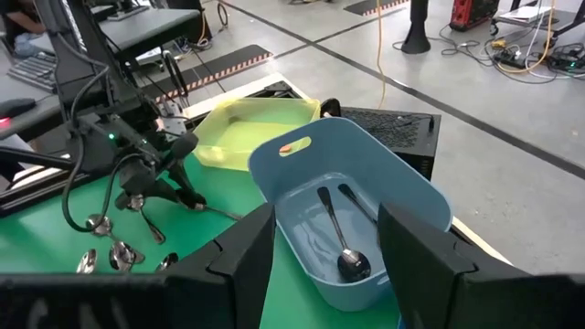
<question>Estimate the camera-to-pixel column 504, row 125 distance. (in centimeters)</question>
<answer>approx. 179 cm</answer>
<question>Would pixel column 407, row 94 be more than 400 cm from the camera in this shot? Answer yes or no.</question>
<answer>no</answer>
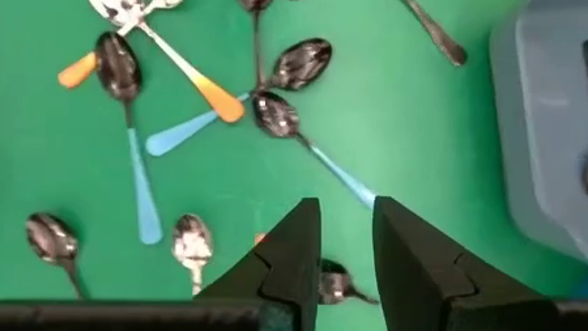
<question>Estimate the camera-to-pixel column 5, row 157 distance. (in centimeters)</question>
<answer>approx. 41 cm</answer>
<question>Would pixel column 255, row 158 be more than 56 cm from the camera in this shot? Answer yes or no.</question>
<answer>no</answer>
